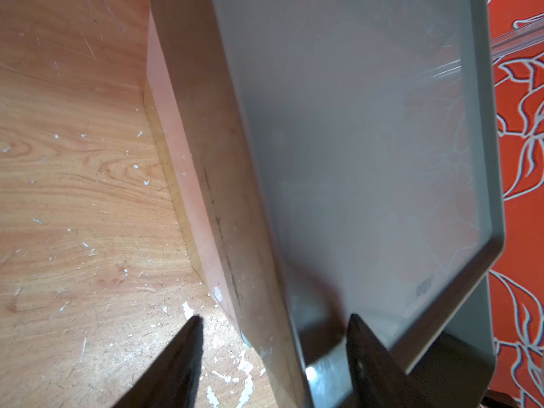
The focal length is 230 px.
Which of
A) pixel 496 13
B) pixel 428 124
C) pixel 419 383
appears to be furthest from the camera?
pixel 496 13

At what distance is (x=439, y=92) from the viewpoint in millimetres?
127

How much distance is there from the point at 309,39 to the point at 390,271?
10.0 centimetres

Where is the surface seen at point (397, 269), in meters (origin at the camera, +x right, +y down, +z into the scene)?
(0.062, 0.030, 0.113)

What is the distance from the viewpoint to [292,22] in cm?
7.5

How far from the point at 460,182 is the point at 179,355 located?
176 millimetres

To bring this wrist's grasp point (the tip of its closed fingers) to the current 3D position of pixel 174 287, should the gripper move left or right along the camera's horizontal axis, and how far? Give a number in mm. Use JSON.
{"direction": "left", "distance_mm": 110}

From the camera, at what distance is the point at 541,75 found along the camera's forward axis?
50.1cm

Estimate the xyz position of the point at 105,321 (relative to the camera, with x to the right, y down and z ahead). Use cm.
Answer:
(-16.3, 10.8, 22.9)

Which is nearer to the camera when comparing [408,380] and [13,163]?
[408,380]

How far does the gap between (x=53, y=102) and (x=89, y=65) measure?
45 mm

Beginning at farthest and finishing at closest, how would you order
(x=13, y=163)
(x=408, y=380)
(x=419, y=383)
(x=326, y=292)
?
(x=419, y=383), (x=13, y=163), (x=326, y=292), (x=408, y=380)

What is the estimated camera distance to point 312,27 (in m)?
0.080

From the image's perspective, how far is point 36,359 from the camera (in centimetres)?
20.5

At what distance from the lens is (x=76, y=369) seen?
0.719 feet

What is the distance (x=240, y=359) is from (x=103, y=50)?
361 mm

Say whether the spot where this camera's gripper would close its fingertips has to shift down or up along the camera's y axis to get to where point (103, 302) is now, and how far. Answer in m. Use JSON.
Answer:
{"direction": "down", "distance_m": 0.042}

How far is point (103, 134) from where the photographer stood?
221 millimetres

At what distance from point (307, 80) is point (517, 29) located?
2.554ft

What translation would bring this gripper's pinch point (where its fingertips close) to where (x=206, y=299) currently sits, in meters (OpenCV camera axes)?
(-0.079, 0.060, 0.182)

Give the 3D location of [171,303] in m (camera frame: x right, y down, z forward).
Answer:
(-0.112, 0.103, 0.258)

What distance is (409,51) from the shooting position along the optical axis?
0.363 feet

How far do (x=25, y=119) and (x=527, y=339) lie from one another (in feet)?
3.081

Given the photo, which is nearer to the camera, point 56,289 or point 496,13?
point 56,289

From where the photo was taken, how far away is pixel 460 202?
0.478ft

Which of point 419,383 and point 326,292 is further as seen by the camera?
point 419,383

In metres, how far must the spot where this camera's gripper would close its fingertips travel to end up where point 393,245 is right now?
0.066
